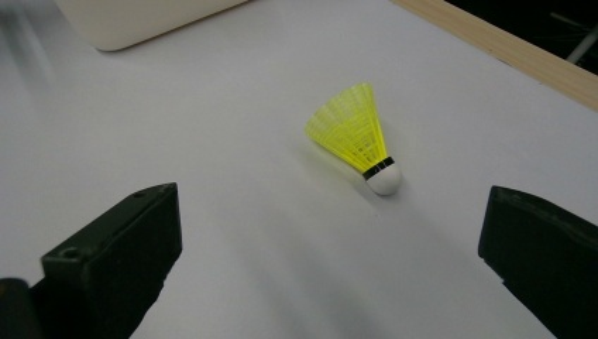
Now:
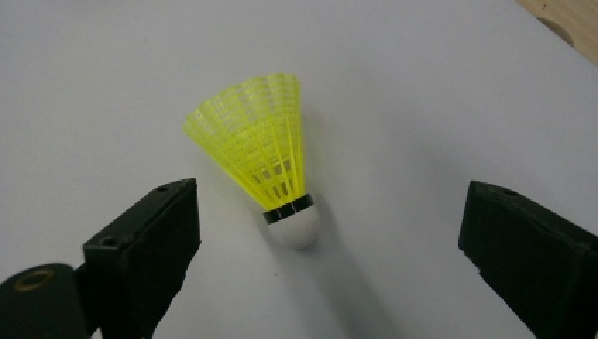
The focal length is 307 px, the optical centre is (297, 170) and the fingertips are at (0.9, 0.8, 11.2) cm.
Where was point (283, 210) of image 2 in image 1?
[376, 167]
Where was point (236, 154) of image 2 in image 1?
[340, 139]
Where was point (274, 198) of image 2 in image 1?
[367, 162]
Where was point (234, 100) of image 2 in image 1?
[335, 106]
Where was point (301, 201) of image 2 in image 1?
[385, 160]
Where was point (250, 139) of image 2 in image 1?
[347, 127]
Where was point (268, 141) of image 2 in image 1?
[361, 125]
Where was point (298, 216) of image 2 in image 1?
[385, 171]
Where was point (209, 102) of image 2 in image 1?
[320, 110]
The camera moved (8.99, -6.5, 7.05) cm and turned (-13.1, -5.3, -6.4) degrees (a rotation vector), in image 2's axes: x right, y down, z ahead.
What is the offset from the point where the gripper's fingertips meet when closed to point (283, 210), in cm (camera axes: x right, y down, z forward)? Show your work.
Match in image 1: (376, 167)
Lens distortion: small
Corrected for the turn = (376, 167) rotated by (13.1, 5.3, 6.4) degrees = (414, 105)
Disparity in x = 414 − 283 = 131 px
Pixels from centre = 414 − 297 = 117 px
Depth = (focal length × move right − pixels from centre × move ahead) ÷ disparity = (307 × 8.99 − 117 × 7.05) ÷ 131 = (2759.93 − 824.85) ÷ 131 = 1935.08 ÷ 131 = 14.8 cm
Right of the camera = (x − centre x) × depth ÷ focal length = (283 − 297) × 14.8 ÷ 307 = -0.7 cm
Down from the camera = (y − centre y) × depth ÷ focal length = (210 − 170) × 14.8 ÷ 307 = 1.9 cm
From the fingertips = (right, down, depth) − fingertips = (-0.7, 1.9, 14.8) − (0.9, 0.8, 11.2) = (-1.6, 1.1, 3.6) cm
Is that point where the fingertips would close? no
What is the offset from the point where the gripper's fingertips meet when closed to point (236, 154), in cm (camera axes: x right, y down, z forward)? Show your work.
Match in image 1: (340, 139)
Lens distortion: small
Corrected for the turn = (340, 139) rotated by (13.1, 5.3, 6.4) degrees = (380, 71)
Disparity in x = 380 − 236 = 144 px
Pixels from centre = 380 − 297 = 83 px
Depth = (focal length × move right − pixels from centre × move ahead) ÷ disparity = (307 × 8.99 − 83 × 7.05) ÷ 144 = (2759.93 − 585.15) ÷ 144 = 2174.78 ÷ 144 = 15.1 cm
Right of the camera = (x − centre x) × depth ÷ focal length = (236 − 297) × 15.1 ÷ 307 = -3.0 cm
Down from the camera = (y − centre y) × depth ÷ focal length = (154 − 170) × 15.1 ÷ 307 = -0.8 cm
From the fingertips = (right, down, depth) − fingertips = (-3.0, -0.8, 15.1) − (0.9, 0.8, 11.2) = (-3.9, -1.6, 3.9) cm
Is that point where the fingertips would close? no
